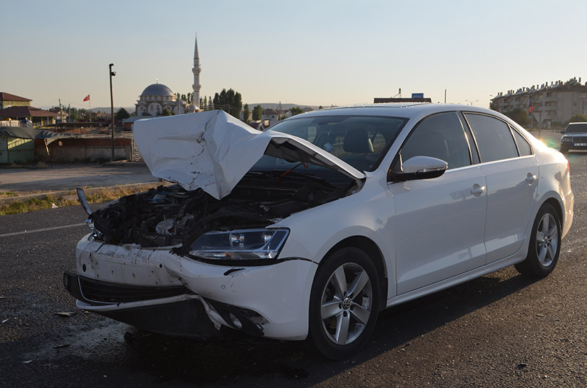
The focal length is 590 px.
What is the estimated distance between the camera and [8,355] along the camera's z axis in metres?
3.94

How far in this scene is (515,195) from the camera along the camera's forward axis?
5242 millimetres

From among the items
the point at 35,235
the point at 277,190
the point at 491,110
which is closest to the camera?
the point at 277,190

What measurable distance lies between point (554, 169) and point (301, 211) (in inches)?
134

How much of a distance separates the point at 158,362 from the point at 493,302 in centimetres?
290

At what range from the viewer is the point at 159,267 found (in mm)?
3566

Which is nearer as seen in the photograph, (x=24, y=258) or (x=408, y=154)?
(x=408, y=154)

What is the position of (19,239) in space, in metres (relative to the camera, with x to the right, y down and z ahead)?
(-3.66, 0.60, 7.86)

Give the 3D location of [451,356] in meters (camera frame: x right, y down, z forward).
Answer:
(1.04, 1.08, 3.90)

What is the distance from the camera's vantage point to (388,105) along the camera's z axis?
5.36 m

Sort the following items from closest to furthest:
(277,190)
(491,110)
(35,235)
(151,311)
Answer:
(151,311)
(277,190)
(491,110)
(35,235)

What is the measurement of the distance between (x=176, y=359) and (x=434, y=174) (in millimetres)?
2208

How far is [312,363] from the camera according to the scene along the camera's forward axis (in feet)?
12.5

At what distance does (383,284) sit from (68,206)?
864 centimetres

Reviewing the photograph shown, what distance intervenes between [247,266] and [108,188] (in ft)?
39.7

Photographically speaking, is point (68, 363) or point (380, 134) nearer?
point (68, 363)

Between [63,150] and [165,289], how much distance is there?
64988mm

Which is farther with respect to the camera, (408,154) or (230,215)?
(408,154)

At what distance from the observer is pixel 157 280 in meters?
3.60

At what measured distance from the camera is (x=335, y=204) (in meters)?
3.81

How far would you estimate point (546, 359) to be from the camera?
3875 mm

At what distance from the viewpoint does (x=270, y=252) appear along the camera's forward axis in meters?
3.43

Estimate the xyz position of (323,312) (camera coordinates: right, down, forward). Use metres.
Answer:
(0.19, 0.75, 3.72)
